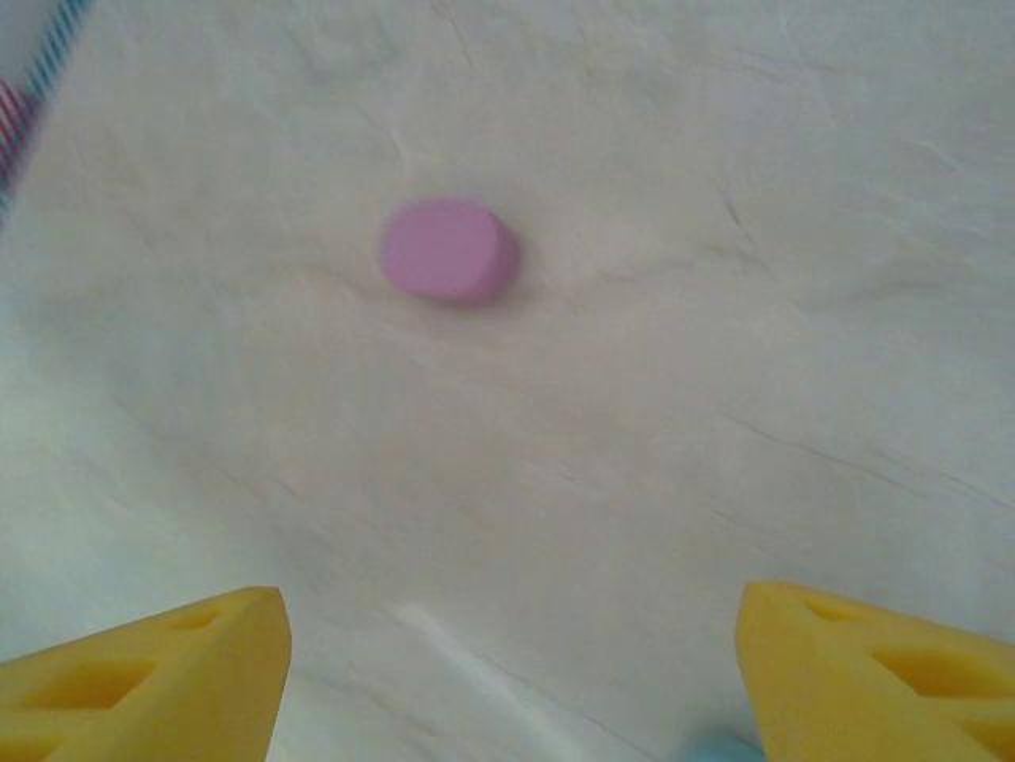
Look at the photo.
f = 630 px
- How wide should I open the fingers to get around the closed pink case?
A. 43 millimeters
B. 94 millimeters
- A
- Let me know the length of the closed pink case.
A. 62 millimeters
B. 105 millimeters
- A
